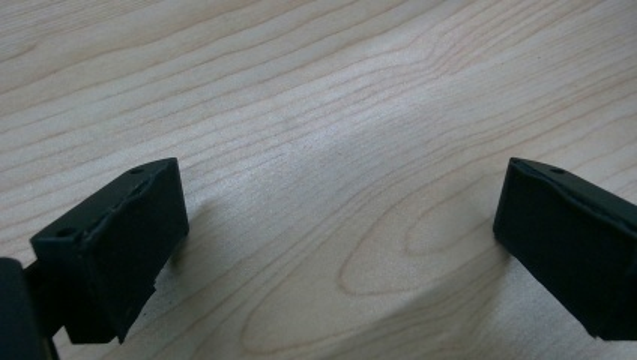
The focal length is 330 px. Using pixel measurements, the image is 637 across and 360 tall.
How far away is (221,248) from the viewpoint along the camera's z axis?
92mm

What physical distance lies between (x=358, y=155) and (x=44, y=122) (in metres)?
0.105

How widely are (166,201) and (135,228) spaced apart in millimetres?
12

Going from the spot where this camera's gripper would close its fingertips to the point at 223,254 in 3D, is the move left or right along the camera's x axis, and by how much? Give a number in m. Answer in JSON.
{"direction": "left", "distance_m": 0.037}

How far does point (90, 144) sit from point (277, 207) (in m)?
0.065

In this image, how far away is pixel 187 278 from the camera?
3.48 inches

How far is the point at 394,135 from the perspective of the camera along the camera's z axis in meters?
0.107

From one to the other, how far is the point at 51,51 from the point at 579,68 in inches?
7.72

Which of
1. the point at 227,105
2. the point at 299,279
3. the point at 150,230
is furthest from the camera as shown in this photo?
the point at 227,105

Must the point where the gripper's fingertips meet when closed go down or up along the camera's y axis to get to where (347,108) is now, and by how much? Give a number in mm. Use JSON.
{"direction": "up", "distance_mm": 31}

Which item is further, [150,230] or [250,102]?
[250,102]

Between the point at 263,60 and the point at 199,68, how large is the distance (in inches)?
0.92

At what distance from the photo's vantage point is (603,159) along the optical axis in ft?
0.344

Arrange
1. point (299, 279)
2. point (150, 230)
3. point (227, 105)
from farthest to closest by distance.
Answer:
point (227, 105) → point (299, 279) → point (150, 230)

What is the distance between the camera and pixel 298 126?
4.26 inches

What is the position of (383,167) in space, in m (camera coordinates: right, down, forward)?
(0.021, -0.004, 0.103)

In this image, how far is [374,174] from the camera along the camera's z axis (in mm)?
102

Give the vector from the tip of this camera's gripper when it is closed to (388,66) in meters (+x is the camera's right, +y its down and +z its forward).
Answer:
(0.015, -0.048, 0.007)

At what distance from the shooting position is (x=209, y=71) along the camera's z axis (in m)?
0.117

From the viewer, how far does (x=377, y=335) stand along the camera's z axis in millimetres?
83

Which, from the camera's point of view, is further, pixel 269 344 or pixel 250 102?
pixel 250 102

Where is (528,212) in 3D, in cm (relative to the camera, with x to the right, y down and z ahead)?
(4.9, 0.8, 7.5)

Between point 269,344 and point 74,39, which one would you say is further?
point 74,39

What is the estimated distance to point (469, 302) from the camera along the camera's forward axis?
3.42 inches

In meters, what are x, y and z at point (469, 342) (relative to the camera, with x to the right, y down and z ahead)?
(0.039, 0.042, 0.083)

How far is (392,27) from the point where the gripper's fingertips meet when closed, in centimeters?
7.1

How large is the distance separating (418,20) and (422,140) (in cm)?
5.6
